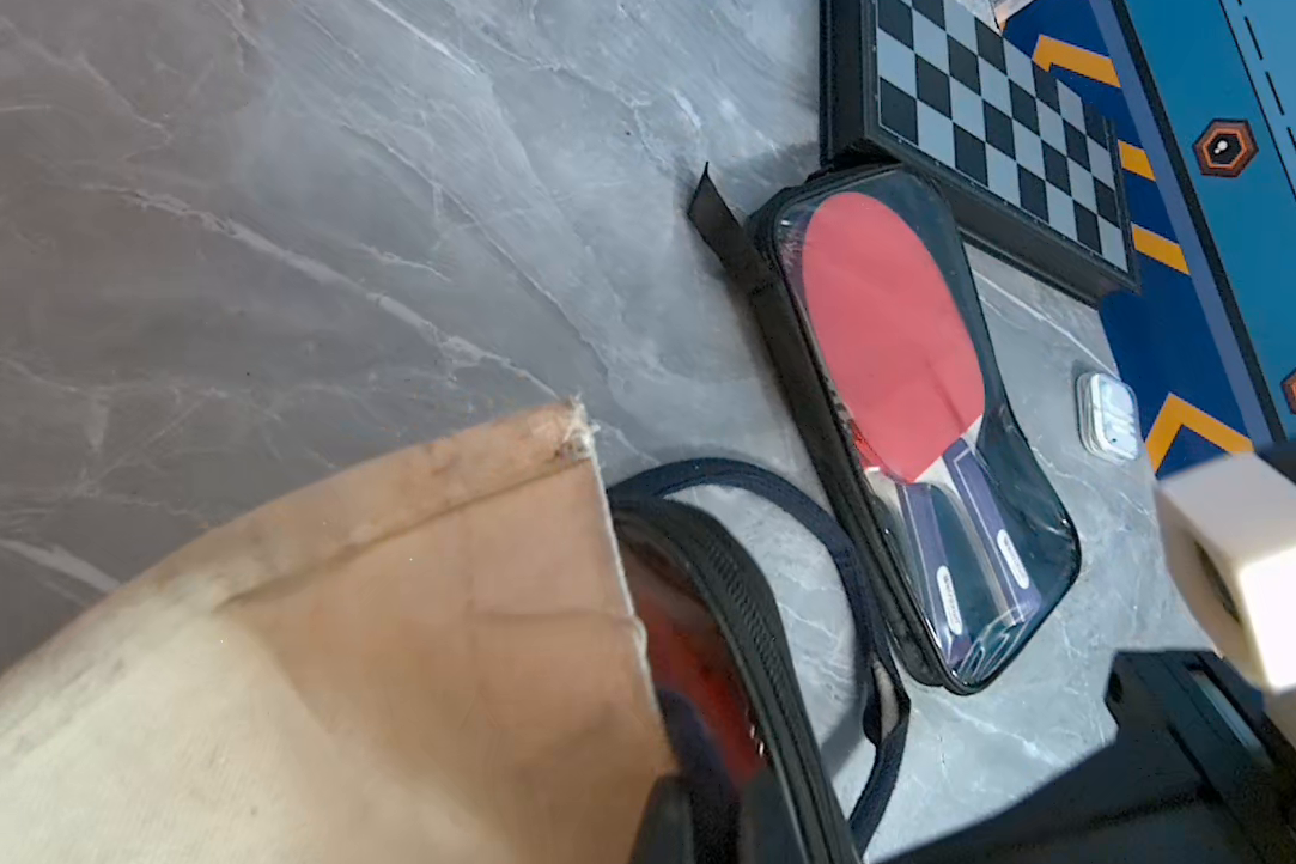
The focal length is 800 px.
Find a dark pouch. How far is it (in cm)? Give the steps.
Position in the image: (844, 267)
Opposite edges: (805, 183), (1023, 645)
Span in pixels = √((1023 - 805)² + (645 - 183)²) = 511 px
True span ≈ 28.5 cm
Depth = focal length × true span / span in pixels = 800 × 28.5 / 511 = 44.6 cm
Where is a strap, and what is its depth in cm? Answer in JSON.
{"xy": [724, 472], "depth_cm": 40.3}
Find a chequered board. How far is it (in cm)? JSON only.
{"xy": [987, 113], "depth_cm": 58.4}
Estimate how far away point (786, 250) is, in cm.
43.2
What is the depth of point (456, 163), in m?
0.363
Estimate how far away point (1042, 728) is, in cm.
50.8
